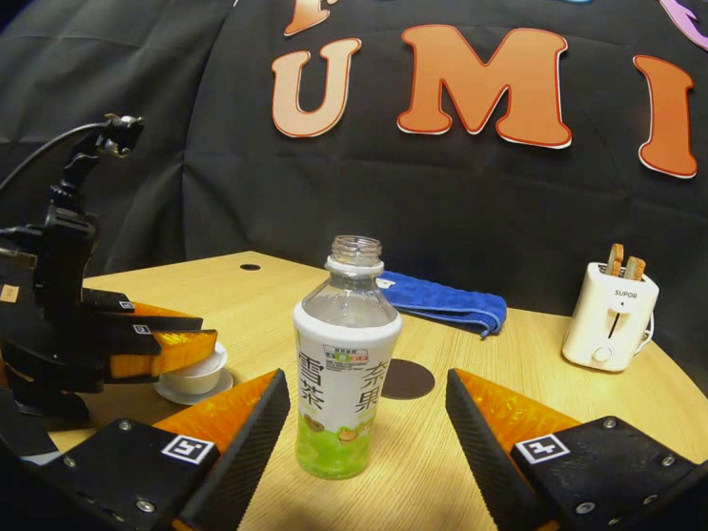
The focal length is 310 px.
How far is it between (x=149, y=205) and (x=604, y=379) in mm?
1190

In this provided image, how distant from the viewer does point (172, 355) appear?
0.203m

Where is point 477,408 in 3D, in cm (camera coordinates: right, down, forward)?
(4.9, 6.6, 10.4)

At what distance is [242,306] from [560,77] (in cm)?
74.3

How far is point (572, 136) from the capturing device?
0.387 meters

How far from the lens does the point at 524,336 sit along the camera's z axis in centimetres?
44.9

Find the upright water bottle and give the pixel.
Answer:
(346, 359)

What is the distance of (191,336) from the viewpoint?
0.743ft

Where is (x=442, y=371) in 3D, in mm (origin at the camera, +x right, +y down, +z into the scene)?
(110, 153, 356)

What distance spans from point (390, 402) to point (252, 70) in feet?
3.199

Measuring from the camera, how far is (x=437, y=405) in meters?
0.288

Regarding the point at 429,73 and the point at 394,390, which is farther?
the point at 429,73

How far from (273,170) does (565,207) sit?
0.675m

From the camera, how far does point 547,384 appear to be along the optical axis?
1.018 feet

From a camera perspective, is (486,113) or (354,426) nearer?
(354,426)

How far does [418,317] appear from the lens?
0.519m

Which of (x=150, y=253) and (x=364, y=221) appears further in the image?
(x=150, y=253)

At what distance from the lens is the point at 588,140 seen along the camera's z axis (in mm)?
372
